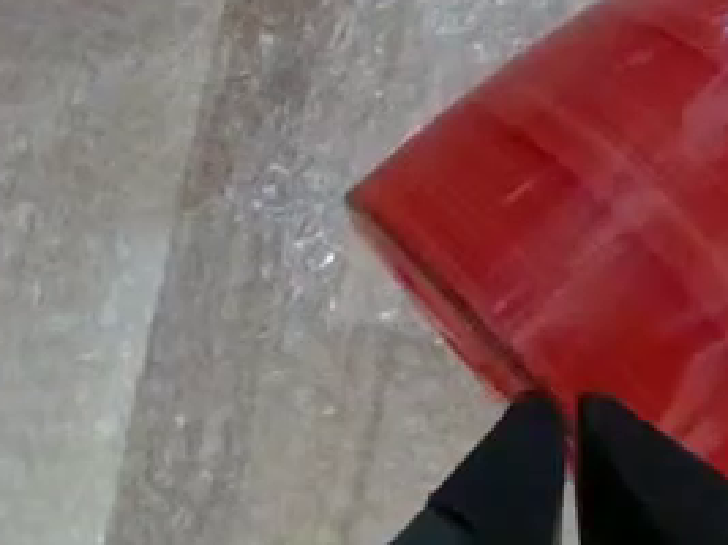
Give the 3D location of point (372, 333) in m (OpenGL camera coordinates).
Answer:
(0.003, -0.015, -0.214)

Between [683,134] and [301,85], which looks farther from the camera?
[301,85]

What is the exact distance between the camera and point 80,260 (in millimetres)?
226

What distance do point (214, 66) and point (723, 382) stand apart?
0.147 m

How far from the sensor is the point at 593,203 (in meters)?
0.118

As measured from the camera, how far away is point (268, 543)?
0.728ft

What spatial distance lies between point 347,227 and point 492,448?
0.132m

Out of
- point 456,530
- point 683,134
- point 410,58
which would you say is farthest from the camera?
point 410,58

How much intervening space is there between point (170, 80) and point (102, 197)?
3.3cm

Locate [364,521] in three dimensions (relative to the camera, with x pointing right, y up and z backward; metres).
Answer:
(0.001, -0.061, -0.217)

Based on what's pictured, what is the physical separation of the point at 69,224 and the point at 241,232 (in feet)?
0.139

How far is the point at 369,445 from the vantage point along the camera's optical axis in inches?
8.50

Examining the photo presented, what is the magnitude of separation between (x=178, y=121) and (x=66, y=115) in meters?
0.027

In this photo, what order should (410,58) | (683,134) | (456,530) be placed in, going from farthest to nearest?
(410,58), (683,134), (456,530)

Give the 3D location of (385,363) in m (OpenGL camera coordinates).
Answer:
(0.006, -0.022, -0.214)

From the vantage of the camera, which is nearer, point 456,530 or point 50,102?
point 456,530

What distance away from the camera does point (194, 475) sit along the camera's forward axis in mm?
224

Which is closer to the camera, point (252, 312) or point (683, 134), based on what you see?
point (683, 134)

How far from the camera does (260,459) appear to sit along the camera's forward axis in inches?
8.70

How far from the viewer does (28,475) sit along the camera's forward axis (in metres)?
0.232

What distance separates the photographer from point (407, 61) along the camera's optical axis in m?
0.209

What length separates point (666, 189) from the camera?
0.117 m

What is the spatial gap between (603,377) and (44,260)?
15.7cm
